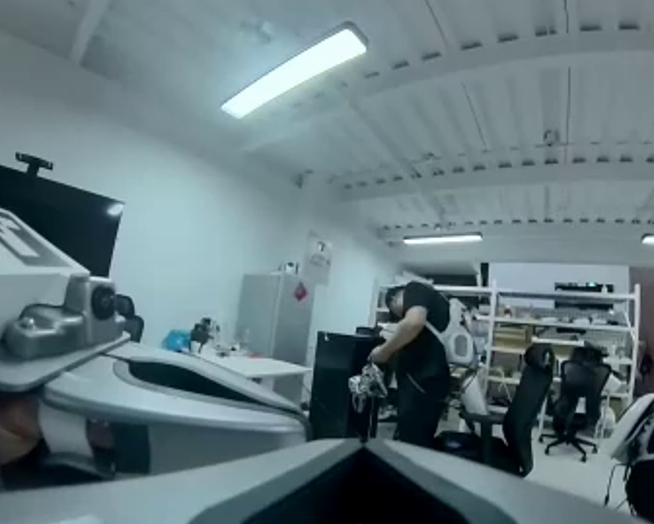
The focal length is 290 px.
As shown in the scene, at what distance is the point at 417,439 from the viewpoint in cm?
132.8

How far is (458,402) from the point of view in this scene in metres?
1.411

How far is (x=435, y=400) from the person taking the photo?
136.0 centimetres

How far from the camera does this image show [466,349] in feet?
4.739

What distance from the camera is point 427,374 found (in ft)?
4.515

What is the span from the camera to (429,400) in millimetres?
1357

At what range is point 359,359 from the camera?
1947 mm

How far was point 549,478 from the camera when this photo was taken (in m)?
1.739
